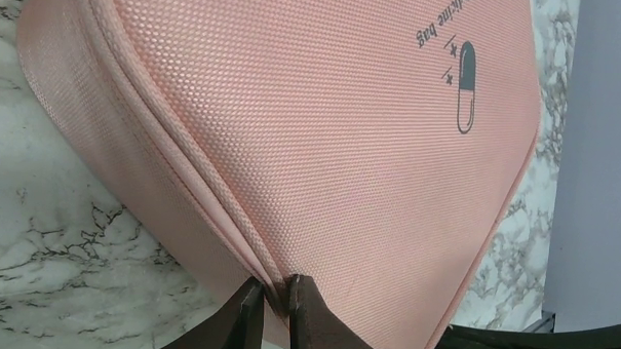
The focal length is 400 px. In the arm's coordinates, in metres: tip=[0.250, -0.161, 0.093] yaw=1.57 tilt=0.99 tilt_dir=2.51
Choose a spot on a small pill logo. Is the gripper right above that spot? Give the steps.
Small pill logo: pixel (467, 56)
Going straight down, the gripper lands at: (220, 268)
Error right in the picture ≈ 0.111 m
Error up in the picture ≈ 0.099 m
Picture right, in the arm's axes = (cos(yaw), sin(yaw)) = (cos(1.57), sin(1.57)) = (0.001, 1.000)
Picture up, in the arm's axes = (-sin(yaw), cos(yaw)) = (-1.000, 0.001)
Move = error right × picture right + error up × picture up = 0.111 × (0.001, 1.000) + 0.099 × (-1.000, 0.001) = (-0.099, 0.111) m
Goal = tip + move = (0.250, -0.161) + (-0.099, 0.111) = (0.151, -0.050) m
Length of the move = √((-0.099)² + 0.111²) = 0.149 m
Lined up (within 0.02 m)? 0.149 ≥ 0.02, so no
